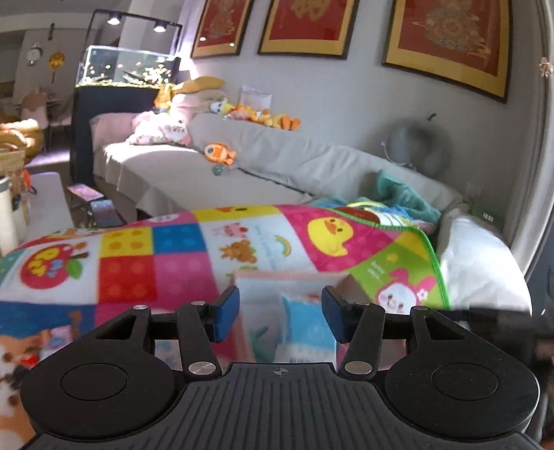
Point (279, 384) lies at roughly 55 millimetres from the camera.
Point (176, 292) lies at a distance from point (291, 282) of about 179 millimetres.
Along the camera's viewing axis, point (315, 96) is 1435 millimetres out.
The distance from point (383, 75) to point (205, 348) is 1498 millimetres.
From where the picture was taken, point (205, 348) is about 68 millimetres away.
